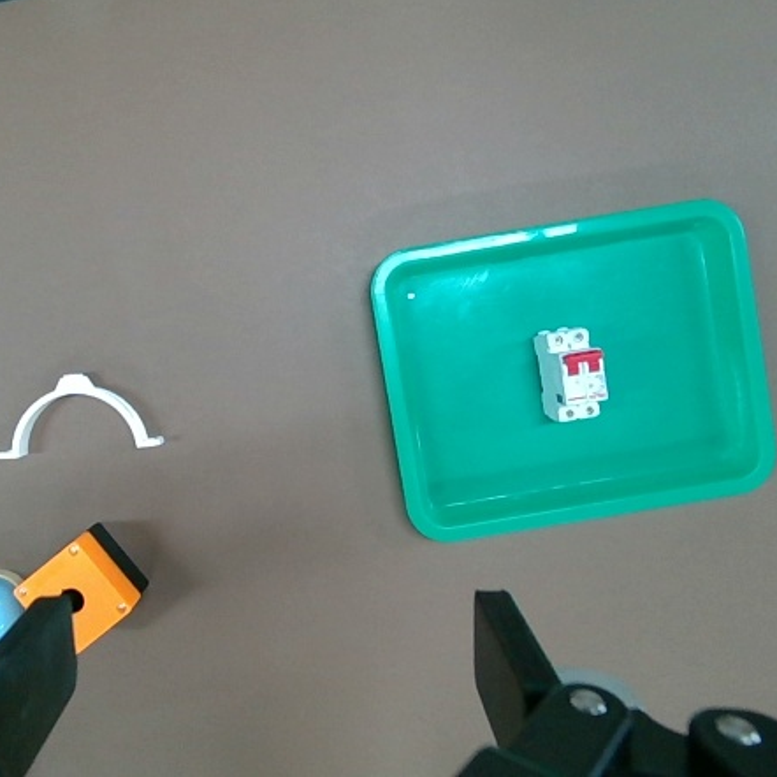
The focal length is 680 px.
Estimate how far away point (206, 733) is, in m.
0.645
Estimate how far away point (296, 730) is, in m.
0.643
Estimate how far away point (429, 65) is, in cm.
61.5
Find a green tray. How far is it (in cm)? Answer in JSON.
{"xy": [656, 280], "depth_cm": 62.0}
